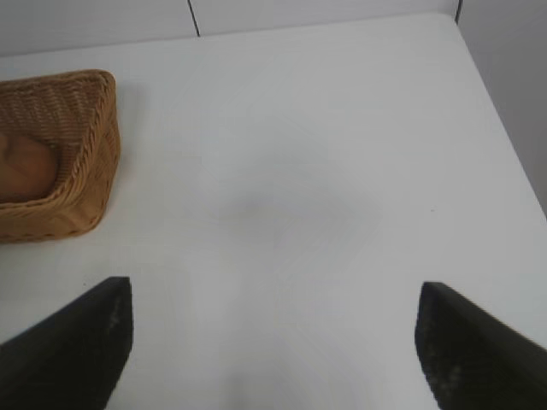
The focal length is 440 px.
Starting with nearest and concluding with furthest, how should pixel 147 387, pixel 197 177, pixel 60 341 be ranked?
pixel 60 341 → pixel 147 387 → pixel 197 177

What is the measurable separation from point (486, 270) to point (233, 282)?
8.56 inches

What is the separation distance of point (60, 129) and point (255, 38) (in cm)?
30.4

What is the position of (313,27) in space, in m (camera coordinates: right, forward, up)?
(0.055, 0.659, 0.251)

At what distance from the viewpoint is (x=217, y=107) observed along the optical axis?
554mm

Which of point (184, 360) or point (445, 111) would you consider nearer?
point (184, 360)

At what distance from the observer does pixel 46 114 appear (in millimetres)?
500

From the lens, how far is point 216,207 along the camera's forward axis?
448 millimetres

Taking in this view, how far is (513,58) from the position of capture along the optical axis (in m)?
0.63

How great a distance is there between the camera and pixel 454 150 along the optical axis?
46.7cm

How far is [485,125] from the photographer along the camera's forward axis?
19.14 inches

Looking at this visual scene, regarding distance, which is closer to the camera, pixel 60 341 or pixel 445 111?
pixel 60 341

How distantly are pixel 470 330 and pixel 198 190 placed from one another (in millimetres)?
393

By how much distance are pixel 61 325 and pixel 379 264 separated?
0.33 metres

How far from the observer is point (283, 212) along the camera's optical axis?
0.44 m

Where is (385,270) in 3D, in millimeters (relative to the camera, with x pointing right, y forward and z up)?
(96, 384, -66)

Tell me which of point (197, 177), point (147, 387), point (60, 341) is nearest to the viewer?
point (60, 341)

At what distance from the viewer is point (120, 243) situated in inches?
16.95

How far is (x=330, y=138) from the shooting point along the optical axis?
1.631 feet

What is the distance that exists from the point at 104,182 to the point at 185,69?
23.6 cm

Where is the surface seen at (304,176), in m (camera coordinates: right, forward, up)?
(0.030, 0.463, 0.020)

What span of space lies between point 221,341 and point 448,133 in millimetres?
325

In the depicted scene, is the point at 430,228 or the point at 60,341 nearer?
the point at 60,341
